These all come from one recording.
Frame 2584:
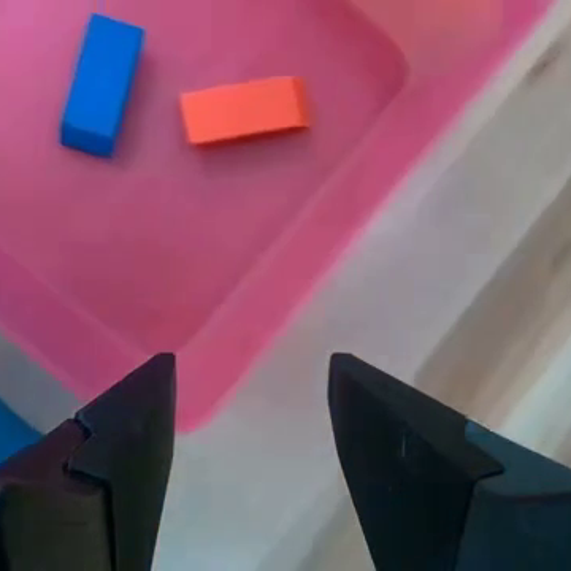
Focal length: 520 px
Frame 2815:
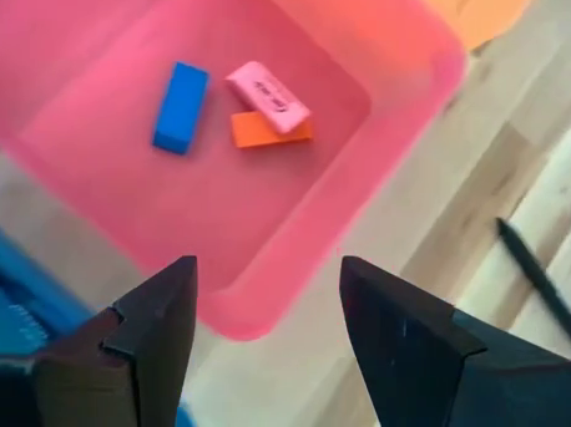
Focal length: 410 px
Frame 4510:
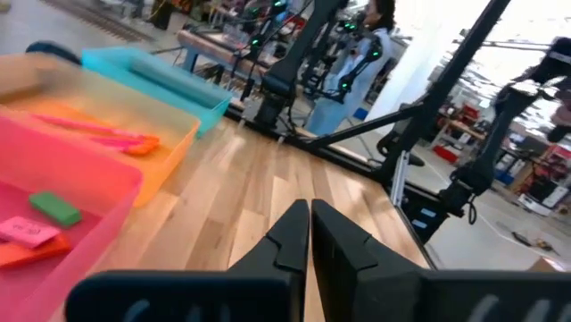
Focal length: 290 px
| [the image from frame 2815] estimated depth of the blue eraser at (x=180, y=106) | 22.5 cm. |
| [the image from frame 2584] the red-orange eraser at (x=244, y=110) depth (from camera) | 19.4 cm. |
